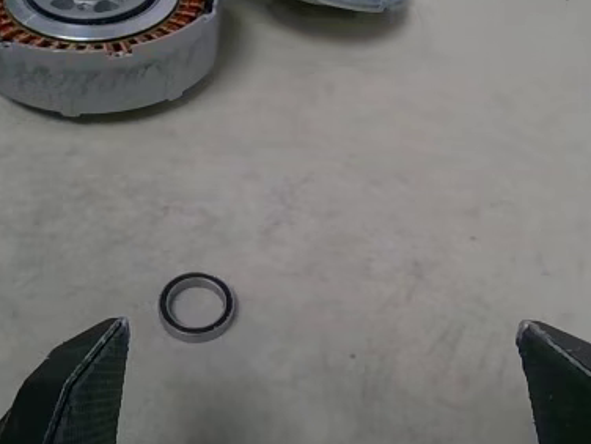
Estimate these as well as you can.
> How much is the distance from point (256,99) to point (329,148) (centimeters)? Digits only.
3.3
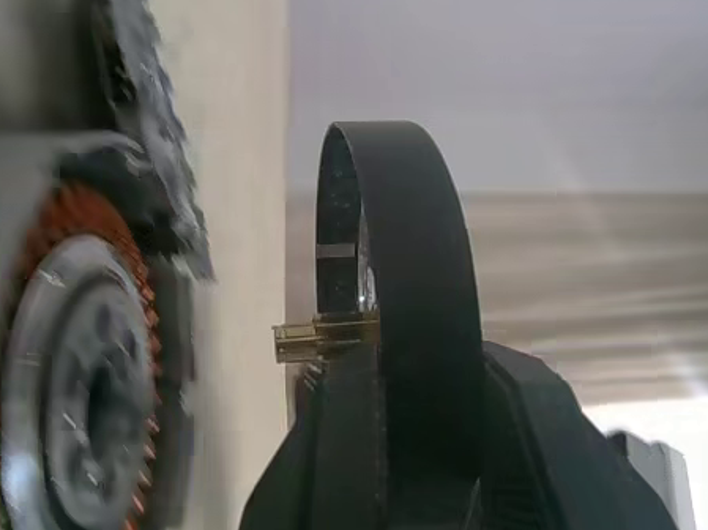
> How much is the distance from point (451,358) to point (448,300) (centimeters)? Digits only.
0.9
